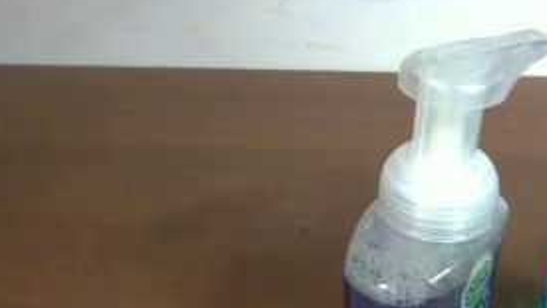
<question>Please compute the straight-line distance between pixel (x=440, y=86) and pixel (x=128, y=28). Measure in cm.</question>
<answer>roughly 49.0 cm</answer>
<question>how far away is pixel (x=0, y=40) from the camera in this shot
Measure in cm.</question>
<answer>The depth is 66.1 cm.</answer>
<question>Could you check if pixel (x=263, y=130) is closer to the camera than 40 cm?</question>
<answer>no</answer>
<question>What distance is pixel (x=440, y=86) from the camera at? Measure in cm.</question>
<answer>Roughly 19.5 cm from the viewpoint.</answer>
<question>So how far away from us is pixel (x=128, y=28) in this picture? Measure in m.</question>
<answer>Maybe 0.637 m.</answer>
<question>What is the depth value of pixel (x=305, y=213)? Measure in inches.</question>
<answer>16.7 in, roughly.</answer>
